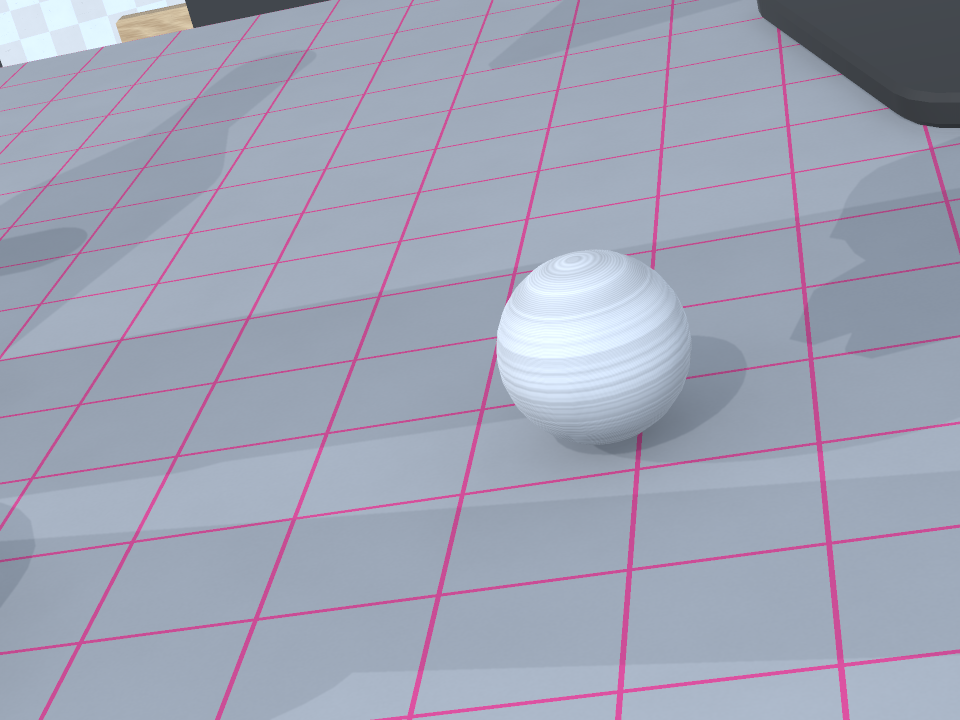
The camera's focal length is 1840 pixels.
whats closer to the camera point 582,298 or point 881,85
Point 582,298
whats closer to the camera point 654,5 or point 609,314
Point 609,314
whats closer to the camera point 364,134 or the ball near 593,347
The ball near 593,347
